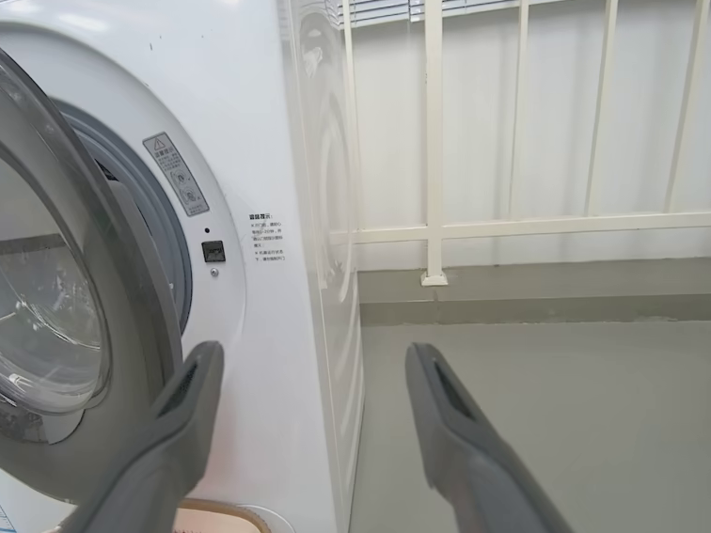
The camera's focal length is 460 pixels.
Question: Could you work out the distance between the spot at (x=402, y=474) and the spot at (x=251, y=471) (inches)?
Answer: 14.0

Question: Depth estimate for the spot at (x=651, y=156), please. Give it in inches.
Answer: 55.4

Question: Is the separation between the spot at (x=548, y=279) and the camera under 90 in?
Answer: yes

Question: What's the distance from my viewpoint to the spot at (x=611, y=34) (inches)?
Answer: 49.7

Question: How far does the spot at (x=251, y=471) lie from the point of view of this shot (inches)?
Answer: 21.7

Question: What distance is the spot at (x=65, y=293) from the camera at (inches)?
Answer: 21.0

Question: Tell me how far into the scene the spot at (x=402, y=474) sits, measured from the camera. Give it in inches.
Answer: 31.8

